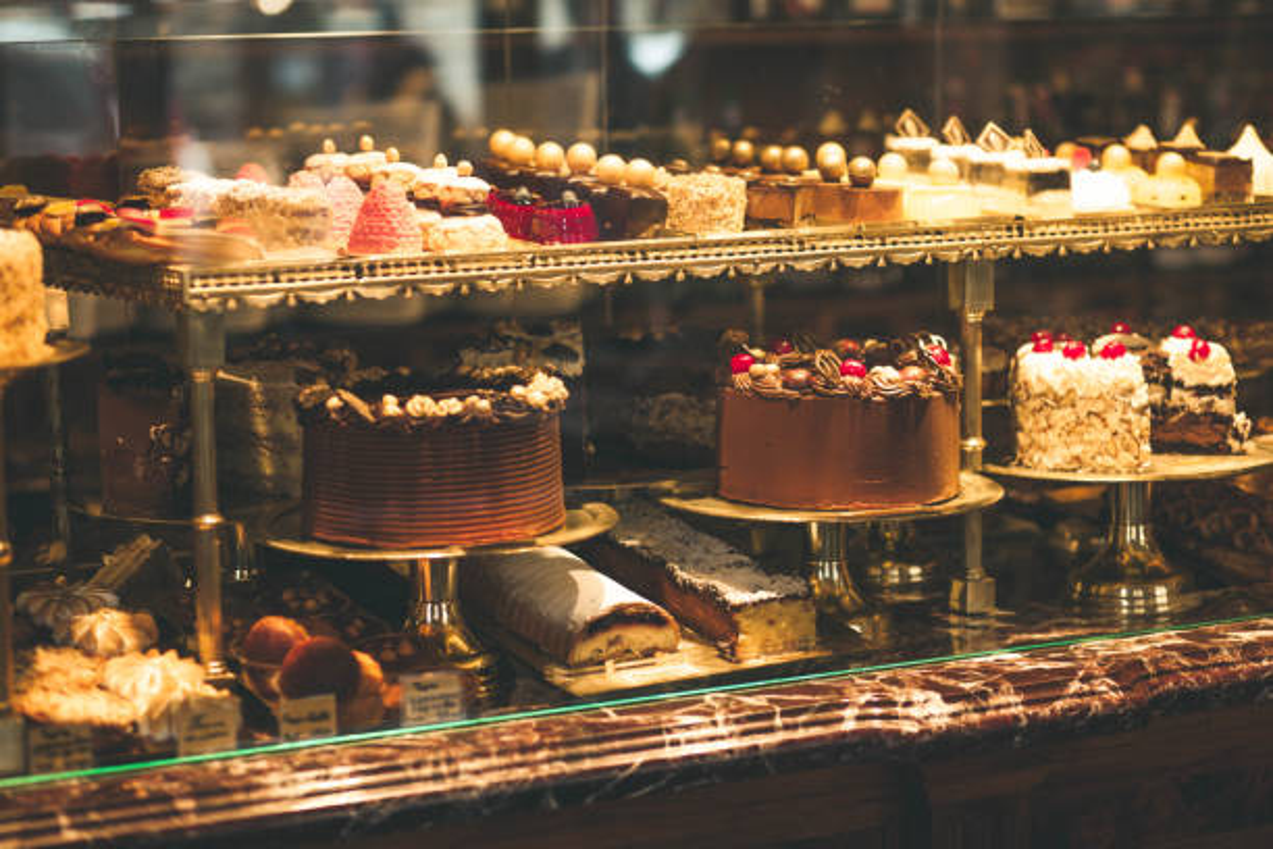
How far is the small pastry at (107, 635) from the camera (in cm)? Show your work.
Endpoints: (68, 633), (158, 633)
Real size ≈ 15.9 cm
Size in the image = 158 − 68 = 90 px
Focal length ≈ 1950 px
Distance = focal length × real size ÷ size in the image = 1950 × 15.9 ÷ 90 = 344.5 cm
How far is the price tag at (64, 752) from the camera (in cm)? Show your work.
Endpoints: (27, 748), (94, 748)
Real size ≈ 10.5 cm
Size in the image = 94 − 27 = 67 px
Distance = focal length × real size ÷ size in the image = 1950 × 10.5 ÷ 67 = 305.6 cm
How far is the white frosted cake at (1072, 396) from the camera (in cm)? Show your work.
Endpoints: (1011, 402), (1150, 402)
Real size ≈ 28.5 cm
Size in the image = 1150 − 1011 = 139 px
Distance = focal length × real size ÷ size in the image = 1950 × 28.5 ÷ 139 = 399.8 cm
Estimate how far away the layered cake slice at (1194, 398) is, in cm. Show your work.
Endpoints: (1188, 326), (1188, 453)
Real size ≈ 27.1 cm
Size in the image = 453 − 326 = 127 px
Distance = focal length × real size ÷ size in the image = 1950 × 27.1 ÷ 127 = 416.1 cm
